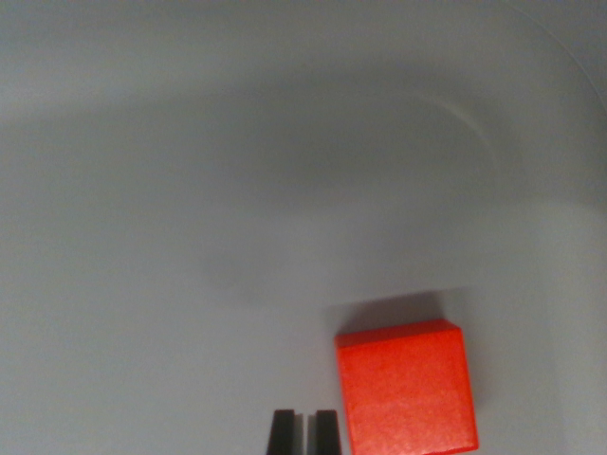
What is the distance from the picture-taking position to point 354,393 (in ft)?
0.656

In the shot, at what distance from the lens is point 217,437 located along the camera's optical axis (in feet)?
0.721

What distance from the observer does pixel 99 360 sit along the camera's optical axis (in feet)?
0.715

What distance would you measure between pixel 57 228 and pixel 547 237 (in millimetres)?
184

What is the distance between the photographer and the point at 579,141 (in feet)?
0.721

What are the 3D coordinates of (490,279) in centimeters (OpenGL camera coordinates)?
(7.0, -1.7, -22.1)

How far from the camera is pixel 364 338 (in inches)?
8.22

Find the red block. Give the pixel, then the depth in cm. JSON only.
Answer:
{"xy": [405, 389], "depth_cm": 20.0}

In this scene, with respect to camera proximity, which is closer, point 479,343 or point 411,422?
point 411,422

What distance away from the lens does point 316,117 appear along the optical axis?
0.716ft

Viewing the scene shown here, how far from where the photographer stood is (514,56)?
0.715ft

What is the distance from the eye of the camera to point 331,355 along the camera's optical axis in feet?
0.722

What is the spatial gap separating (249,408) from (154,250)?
69 mm

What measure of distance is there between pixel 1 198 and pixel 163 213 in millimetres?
59

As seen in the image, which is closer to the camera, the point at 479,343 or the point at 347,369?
the point at 347,369

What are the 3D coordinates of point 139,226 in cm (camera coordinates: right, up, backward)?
(-6.3, 0.3, -21.7)
